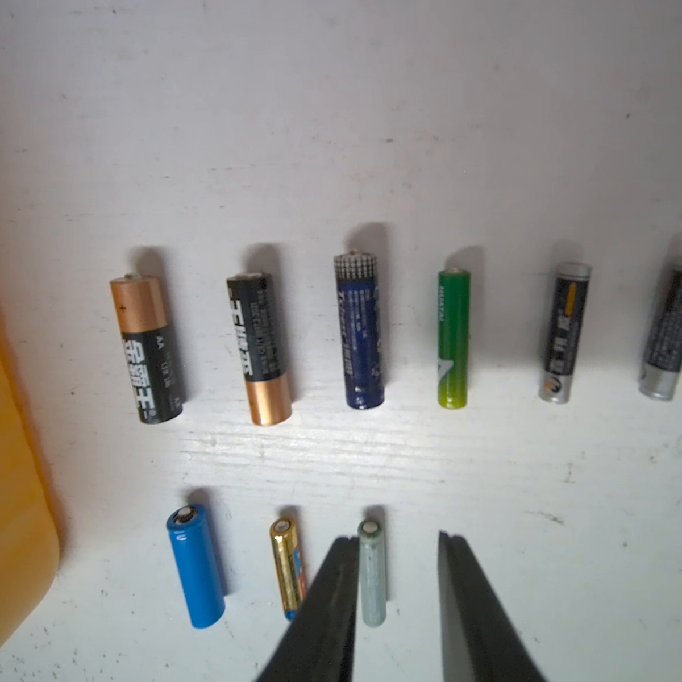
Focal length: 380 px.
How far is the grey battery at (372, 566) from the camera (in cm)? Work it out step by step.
Real size ≈ 4.5 cm
Edge pixels: (371, 517), (374, 627)
Size in the image = √((374 − 371)² + (627 − 517)²) = 110 px
Depth = focal length × real size ÷ size in the image = 380 × 4.5 ÷ 110 = 15.5 cm
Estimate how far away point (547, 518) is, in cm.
14.6
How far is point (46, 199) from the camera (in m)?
0.128
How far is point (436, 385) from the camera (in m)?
0.134
